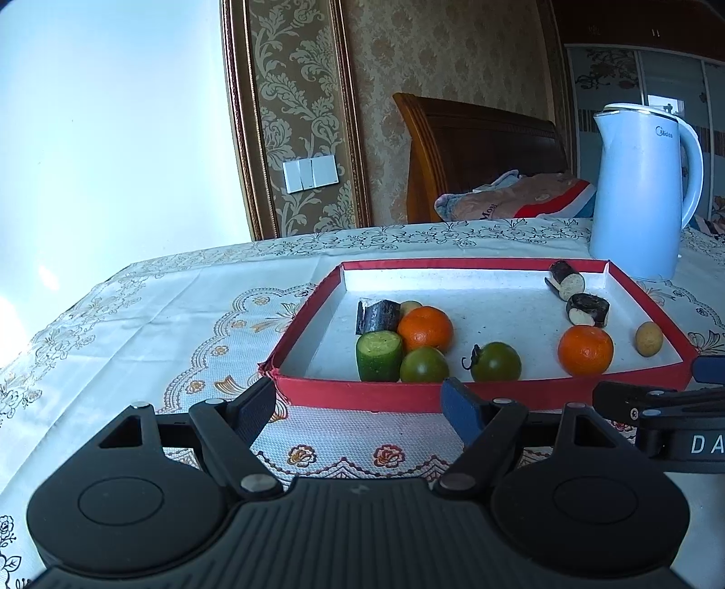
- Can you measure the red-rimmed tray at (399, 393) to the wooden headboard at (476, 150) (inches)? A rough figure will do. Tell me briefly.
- Somewhere around 56in.
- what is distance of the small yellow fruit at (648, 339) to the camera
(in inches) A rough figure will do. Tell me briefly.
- It's 8in away.
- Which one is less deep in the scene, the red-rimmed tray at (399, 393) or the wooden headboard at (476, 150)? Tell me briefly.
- Looks like the red-rimmed tray.
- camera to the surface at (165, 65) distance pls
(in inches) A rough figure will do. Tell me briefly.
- Its depth is about 24in.
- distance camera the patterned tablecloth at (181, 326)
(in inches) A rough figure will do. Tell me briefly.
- It's about 14in away.
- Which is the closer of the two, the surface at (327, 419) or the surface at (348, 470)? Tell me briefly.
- Should be the surface at (348, 470).
